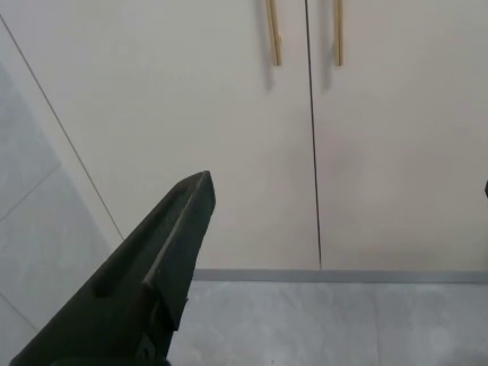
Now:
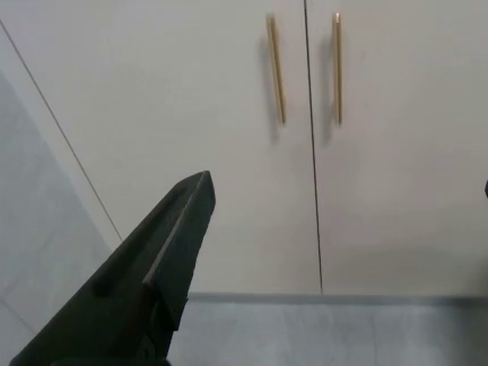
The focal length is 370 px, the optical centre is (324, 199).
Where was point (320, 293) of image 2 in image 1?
[319, 268]
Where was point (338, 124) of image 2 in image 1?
[338, 68]
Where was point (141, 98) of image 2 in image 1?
[122, 38]
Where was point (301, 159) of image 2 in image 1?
[297, 111]
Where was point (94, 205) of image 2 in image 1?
[75, 166]
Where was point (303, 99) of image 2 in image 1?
[299, 38]
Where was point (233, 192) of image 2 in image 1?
[224, 150]
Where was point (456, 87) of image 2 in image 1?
[469, 22]
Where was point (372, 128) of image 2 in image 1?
[375, 73]
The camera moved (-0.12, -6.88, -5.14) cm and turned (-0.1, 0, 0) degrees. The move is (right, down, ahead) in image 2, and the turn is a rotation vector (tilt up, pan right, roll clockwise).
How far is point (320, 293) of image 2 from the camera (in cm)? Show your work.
Same point in image 1: (319, 268)
Lens distortion: small
With the camera's turn undone = (319, 268) rotated by (0.1, 0, 0) degrees = (319, 267)
Shift in y = 267 - 293 = -26 px
Pixels from centre = 267 - 199 = 68 px
Depth = (focal length * move down - pixels from centre * move ahead) / shift = (370 * (-6.88) - 68 * (-5.14)) / (-26) = (-2545.6 - (-349.52)) / (-26) = -2196.08 / (-26) = 84.5 cm
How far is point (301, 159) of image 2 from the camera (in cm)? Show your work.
Same point in image 1: (297, 111)
Lens distortion: small
With the camera's turn undone = (297, 111) rotated by (0.1, 0, 0) degrees = (297, 110)
Shift in y = 110 - 159 = -49 px
Pixels from centre = 110 - 199 = -89 px
Depth = (focal length * move down - pixels from centre * move ahead) / shift = (370 * (-6.88) - (-89) * (-5.14)) / (-49) = (-2545.6 - 457.46) / (-49) = -3003.06 / (-49) = 61.3 cm
